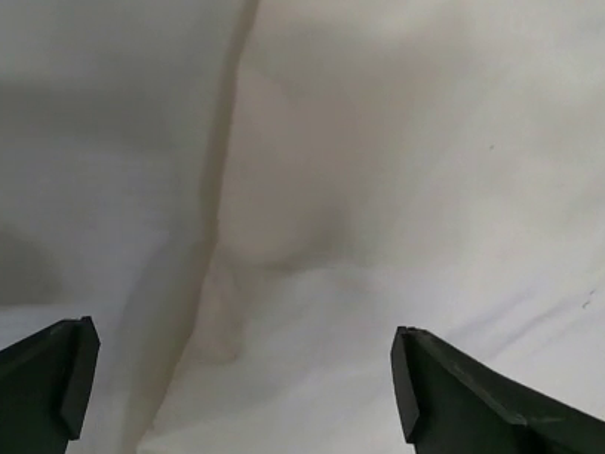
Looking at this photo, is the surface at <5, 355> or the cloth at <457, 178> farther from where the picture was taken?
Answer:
The cloth at <457, 178>
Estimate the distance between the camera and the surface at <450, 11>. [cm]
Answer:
16.7 centimeters
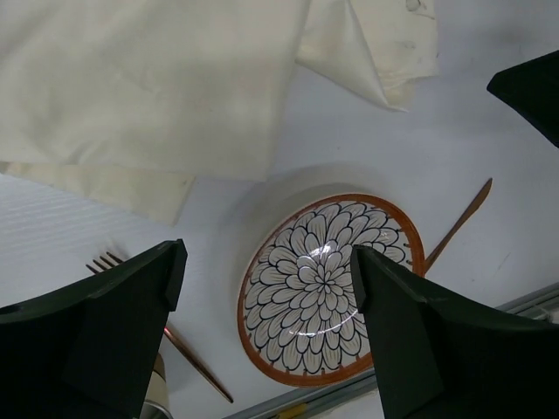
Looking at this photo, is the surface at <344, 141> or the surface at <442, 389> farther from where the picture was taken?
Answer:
The surface at <344, 141>
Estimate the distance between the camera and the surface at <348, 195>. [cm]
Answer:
30.0 centimeters
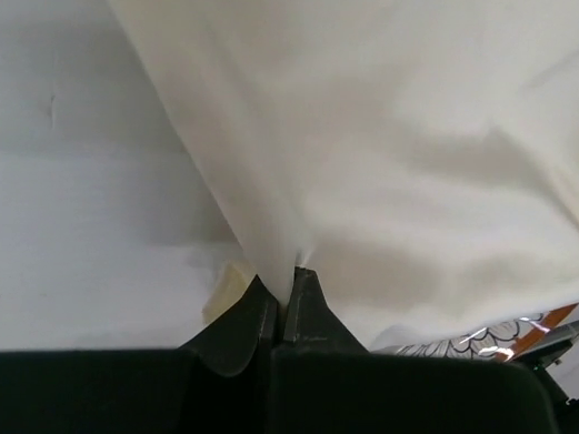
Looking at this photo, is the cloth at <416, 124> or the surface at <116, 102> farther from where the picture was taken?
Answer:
The cloth at <416, 124>
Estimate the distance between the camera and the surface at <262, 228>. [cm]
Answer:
15.6 centimeters
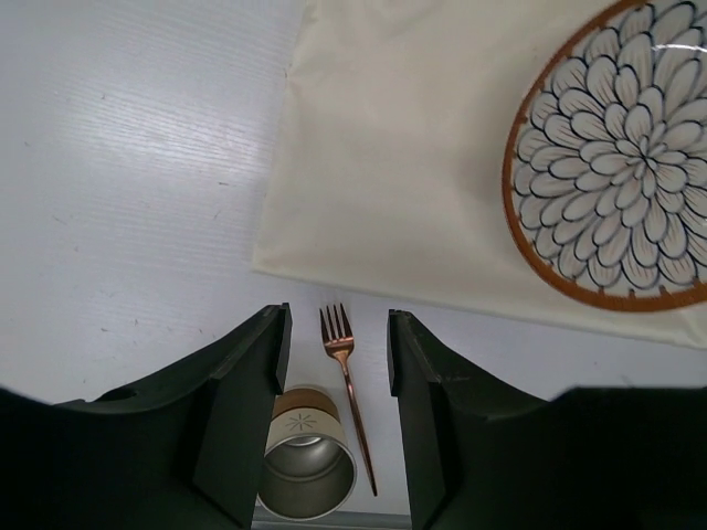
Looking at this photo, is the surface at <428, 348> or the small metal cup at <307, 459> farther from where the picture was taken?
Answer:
The small metal cup at <307, 459>
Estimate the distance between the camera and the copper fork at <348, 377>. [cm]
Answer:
39.2 centimeters
